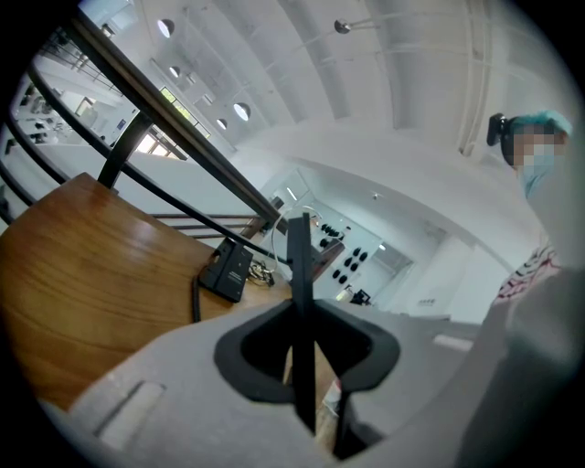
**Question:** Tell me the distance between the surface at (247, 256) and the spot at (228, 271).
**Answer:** Looks like 0.4 feet.

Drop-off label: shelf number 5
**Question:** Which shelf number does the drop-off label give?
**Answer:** The label gives shelf number 5.

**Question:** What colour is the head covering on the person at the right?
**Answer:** The head covering is teal blue.

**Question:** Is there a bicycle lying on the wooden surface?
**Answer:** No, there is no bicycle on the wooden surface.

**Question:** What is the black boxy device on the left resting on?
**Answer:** A brown wooden surface

